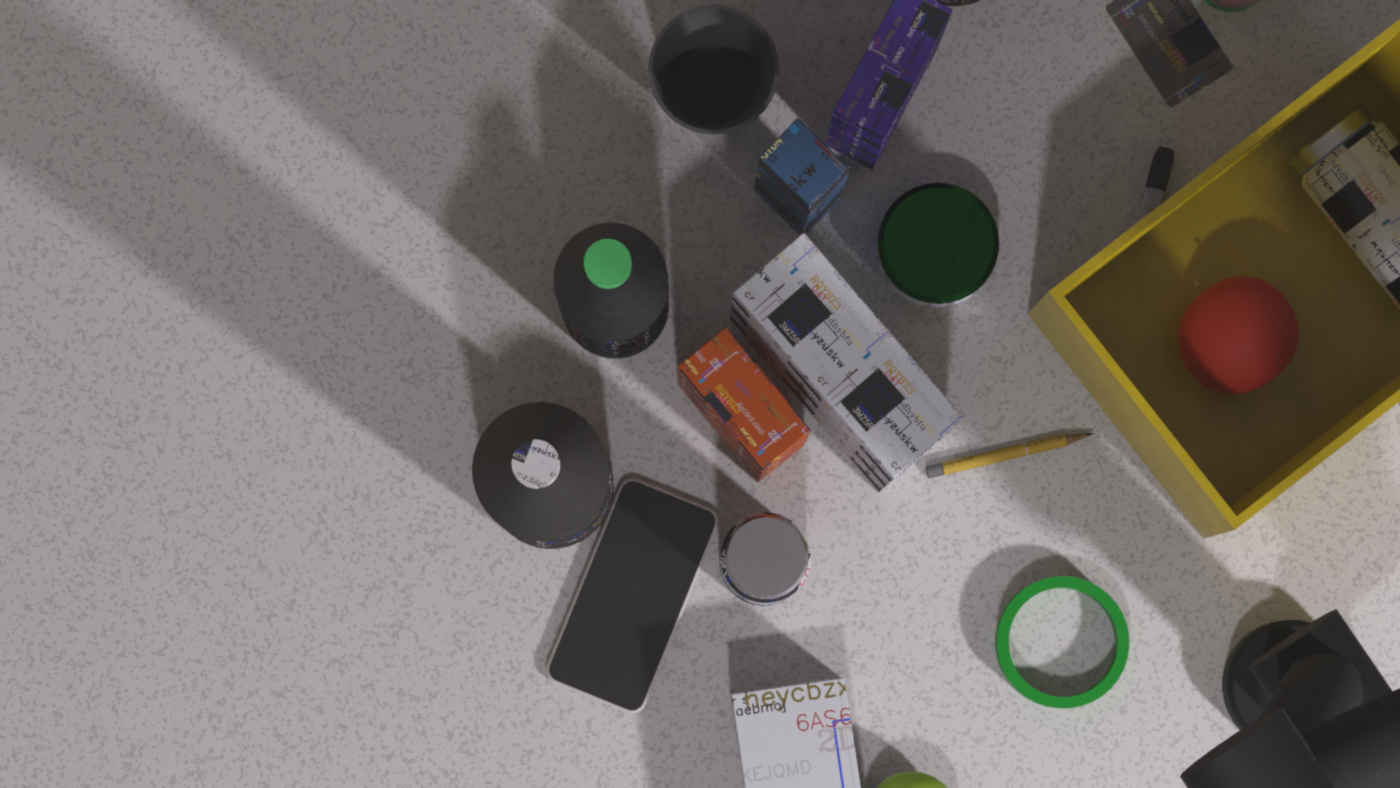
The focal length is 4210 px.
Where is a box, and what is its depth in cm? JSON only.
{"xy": [841, 363], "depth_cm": 274.0}
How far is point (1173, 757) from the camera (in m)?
2.941
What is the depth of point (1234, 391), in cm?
290.3
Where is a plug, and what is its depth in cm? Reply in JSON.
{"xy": [1158, 177], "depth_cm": 295.4}
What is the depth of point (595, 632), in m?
2.937
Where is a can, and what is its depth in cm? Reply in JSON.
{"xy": [937, 244], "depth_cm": 292.9}
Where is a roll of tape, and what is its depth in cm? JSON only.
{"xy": [1118, 641], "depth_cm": 292.2}
